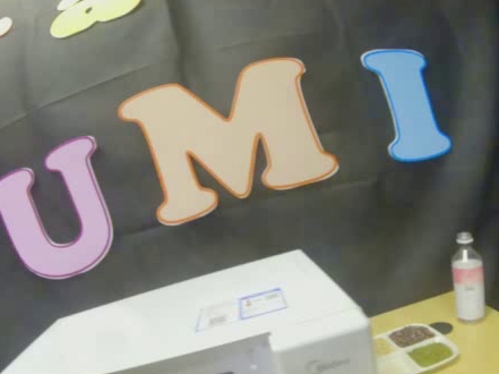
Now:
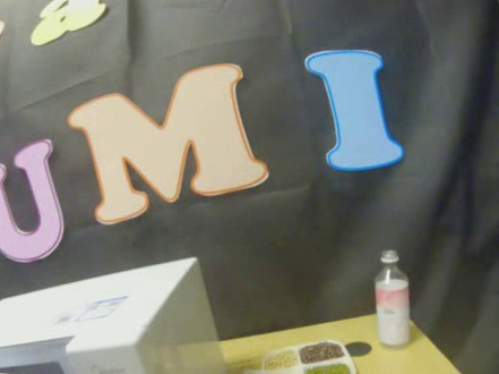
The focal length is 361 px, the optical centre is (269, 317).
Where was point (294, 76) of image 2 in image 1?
[351, 72]
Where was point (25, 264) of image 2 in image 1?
[62, 281]
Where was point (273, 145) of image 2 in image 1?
[336, 138]
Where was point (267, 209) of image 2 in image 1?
[333, 202]
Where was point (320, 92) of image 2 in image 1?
[377, 87]
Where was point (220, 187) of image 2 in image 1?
[292, 181]
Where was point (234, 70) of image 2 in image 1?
[296, 64]
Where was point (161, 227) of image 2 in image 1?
[228, 226]
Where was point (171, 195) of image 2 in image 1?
[242, 190]
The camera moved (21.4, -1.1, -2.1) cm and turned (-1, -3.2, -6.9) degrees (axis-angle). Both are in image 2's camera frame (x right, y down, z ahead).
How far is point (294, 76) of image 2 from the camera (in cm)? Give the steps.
Same point in image 1: (351, 72)
Lens distortion: too large to triangulate
Estimated depth ≈ 55.8 cm
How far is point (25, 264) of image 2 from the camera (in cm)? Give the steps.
Same point in image 1: (62, 281)
Lens distortion: too large to triangulate
Estimated depth ≈ 72.9 cm
